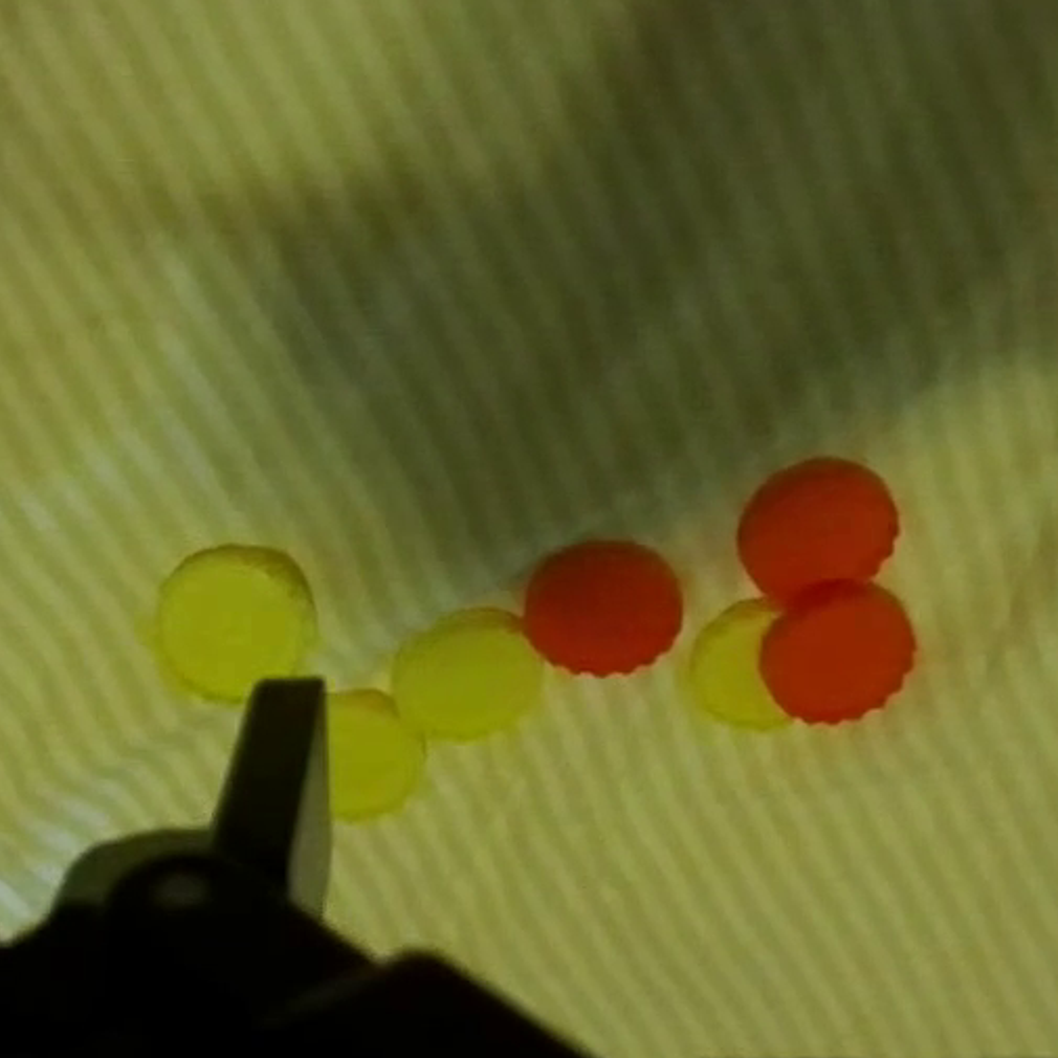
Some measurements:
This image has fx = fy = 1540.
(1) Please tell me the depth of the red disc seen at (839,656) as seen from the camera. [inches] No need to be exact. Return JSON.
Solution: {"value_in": 12}
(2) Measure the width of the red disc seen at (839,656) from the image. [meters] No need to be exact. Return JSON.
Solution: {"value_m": 0.03}
